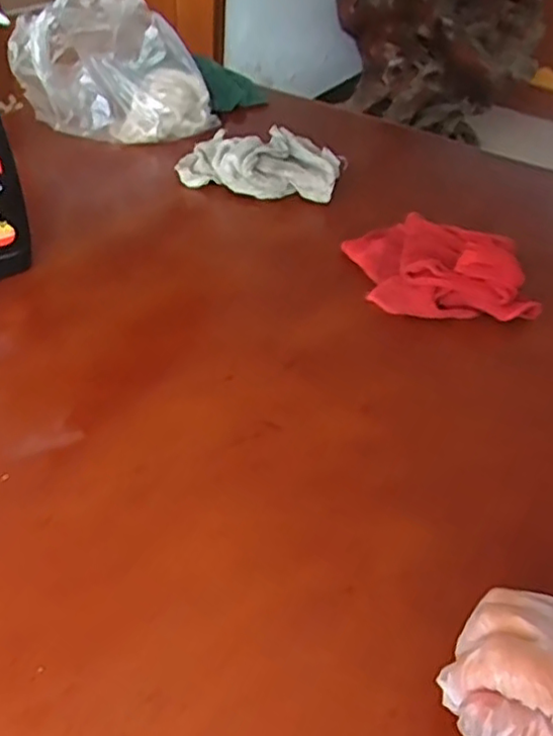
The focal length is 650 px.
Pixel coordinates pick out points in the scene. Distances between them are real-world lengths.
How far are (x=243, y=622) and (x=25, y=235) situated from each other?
364mm

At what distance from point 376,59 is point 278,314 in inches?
75.33

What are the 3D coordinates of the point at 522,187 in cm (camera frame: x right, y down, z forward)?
(31.2, -22.9, 83.2)

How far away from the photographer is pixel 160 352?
0.503 meters

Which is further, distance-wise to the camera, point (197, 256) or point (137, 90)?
point (137, 90)

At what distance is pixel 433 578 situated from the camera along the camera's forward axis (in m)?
0.382

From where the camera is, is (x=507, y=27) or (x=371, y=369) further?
(x=507, y=27)

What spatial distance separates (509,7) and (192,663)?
2416 mm

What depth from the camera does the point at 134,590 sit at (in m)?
0.355

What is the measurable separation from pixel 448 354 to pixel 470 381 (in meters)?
0.031

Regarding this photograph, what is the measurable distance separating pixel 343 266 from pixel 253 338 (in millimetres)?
142

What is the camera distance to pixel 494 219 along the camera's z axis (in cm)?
88.6

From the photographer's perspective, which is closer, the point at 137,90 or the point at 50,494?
the point at 50,494

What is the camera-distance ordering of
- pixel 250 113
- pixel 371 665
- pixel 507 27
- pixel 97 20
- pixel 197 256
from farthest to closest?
pixel 507 27, pixel 250 113, pixel 97 20, pixel 197 256, pixel 371 665

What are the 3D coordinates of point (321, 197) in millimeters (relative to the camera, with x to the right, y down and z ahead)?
(48, -180, 687)

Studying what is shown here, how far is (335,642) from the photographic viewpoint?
13.69 inches

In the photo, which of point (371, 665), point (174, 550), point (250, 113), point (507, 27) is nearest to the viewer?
point (371, 665)

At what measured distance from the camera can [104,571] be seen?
0.361 meters

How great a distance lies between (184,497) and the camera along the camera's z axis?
0.407 m

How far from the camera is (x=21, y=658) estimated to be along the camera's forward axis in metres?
0.322

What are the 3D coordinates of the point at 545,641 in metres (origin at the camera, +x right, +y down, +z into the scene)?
(0.117, 0.119, 0.286)

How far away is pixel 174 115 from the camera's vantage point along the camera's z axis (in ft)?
2.519

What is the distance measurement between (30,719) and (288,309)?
1.150 feet
